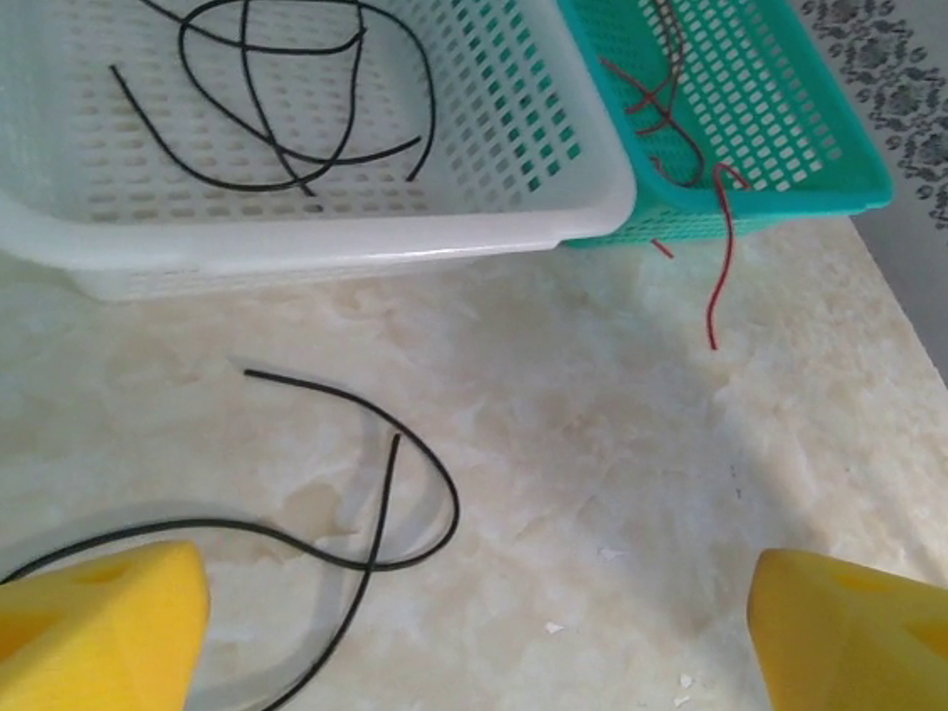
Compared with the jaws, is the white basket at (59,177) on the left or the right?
Left
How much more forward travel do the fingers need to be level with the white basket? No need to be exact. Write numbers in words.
Twenty-one centimetres
